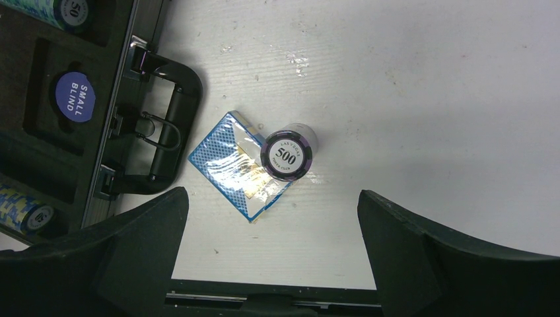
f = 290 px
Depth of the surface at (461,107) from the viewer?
approximately 252 millimeters
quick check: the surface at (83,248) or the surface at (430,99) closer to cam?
the surface at (83,248)
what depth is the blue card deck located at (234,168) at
approximately 276 millimeters
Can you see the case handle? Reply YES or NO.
YES
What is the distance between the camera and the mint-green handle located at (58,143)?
mint-green handle not visible
